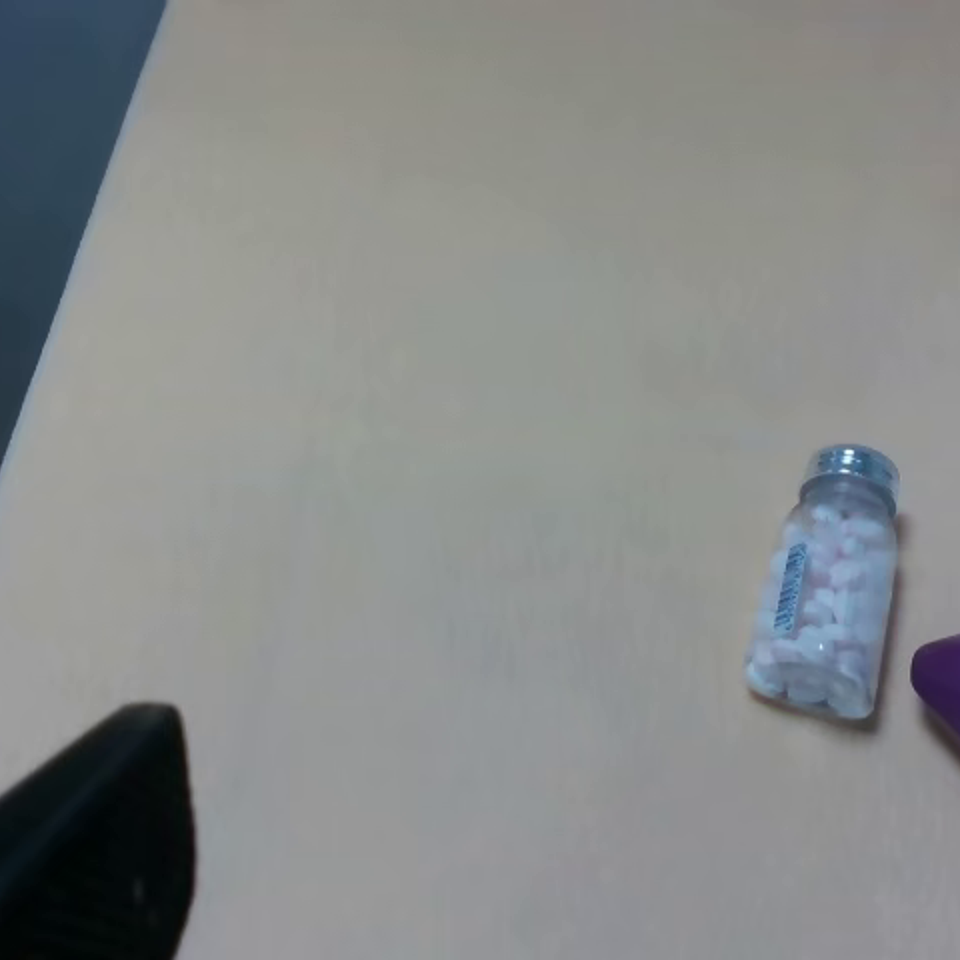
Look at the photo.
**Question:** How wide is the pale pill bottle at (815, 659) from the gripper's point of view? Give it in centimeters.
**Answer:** My estimate is 3.9 cm.

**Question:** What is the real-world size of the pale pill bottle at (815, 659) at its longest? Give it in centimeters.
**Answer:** 9.0 cm, roughly.

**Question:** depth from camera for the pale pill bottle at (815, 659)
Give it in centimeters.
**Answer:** Close to 37.9 cm.

